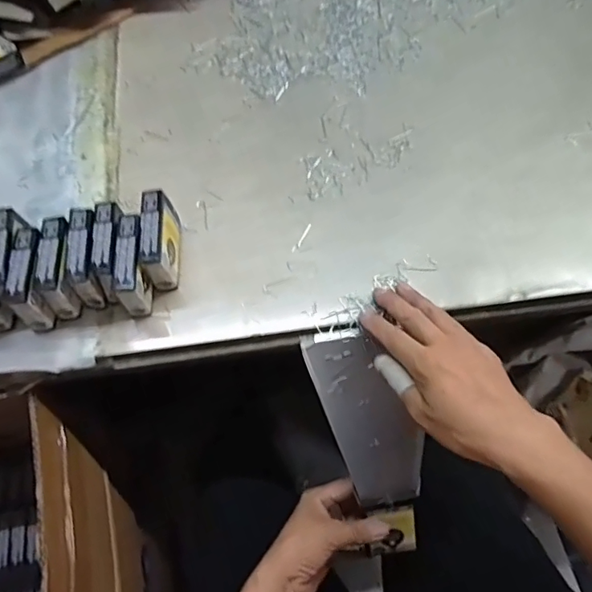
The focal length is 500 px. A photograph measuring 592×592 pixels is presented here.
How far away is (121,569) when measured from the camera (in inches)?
21.09

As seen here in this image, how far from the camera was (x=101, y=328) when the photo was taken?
17.80 inches

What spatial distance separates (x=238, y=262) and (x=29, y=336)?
0.197m

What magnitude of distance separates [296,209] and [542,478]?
31.0 cm

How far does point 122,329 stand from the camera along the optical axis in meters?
0.452

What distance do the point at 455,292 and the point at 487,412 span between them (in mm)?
134

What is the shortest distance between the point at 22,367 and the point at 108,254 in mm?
126

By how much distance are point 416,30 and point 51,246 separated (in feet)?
1.561

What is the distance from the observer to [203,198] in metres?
0.504

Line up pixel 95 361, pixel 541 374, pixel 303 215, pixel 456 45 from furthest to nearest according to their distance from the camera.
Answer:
pixel 541 374 → pixel 456 45 → pixel 303 215 → pixel 95 361

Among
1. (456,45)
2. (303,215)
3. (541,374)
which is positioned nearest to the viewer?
(303,215)

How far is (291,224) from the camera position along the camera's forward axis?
0.486 m

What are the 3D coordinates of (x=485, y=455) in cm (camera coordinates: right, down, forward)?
(13.0, 10.9, 34.2)

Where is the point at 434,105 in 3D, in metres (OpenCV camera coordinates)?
(0.150, -0.206, 0.542)

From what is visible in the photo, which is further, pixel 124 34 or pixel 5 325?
pixel 124 34

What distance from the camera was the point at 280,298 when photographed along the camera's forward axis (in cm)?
45.6

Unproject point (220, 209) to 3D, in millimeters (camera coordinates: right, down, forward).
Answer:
(-75, -86, 498)

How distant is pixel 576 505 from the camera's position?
1.078ft

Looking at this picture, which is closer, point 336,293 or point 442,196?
point 336,293

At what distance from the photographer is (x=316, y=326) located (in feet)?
1.447

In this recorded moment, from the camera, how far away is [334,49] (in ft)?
1.932

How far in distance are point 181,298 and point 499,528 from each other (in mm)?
388

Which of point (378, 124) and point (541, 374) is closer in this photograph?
point (378, 124)
